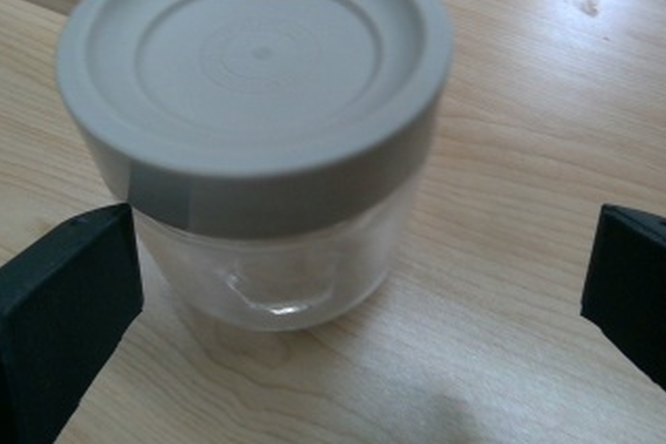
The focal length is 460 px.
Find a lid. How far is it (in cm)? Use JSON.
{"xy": [254, 53], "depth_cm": 9.9}
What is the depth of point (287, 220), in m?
0.081
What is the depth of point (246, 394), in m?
0.133
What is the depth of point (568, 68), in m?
0.216
